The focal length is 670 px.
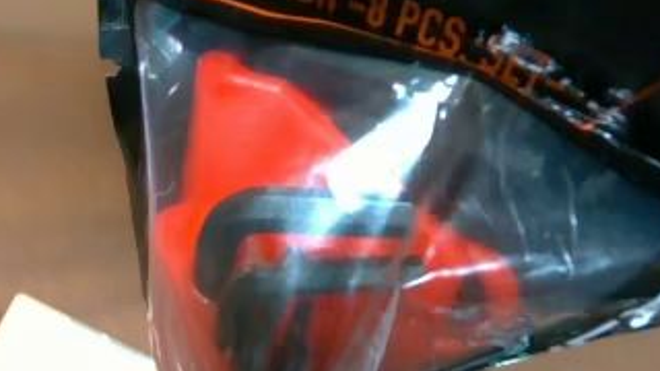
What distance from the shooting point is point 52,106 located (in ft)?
2.00

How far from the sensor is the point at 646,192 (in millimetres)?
172

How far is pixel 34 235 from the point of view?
0.52m

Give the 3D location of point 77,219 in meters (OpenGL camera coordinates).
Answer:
(-0.220, -0.029, -0.563)

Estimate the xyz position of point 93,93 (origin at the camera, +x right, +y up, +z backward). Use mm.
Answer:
(-235, 91, -654)

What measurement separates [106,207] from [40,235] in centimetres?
7.6

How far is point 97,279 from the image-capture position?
54.7cm

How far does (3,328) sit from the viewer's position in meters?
0.45

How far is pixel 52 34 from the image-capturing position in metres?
0.66

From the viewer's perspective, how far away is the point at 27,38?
24.78 inches

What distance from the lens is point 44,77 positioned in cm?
61.8

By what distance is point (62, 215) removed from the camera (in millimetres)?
554

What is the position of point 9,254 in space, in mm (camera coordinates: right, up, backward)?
(-253, -53, -500)

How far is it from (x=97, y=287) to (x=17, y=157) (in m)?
0.13
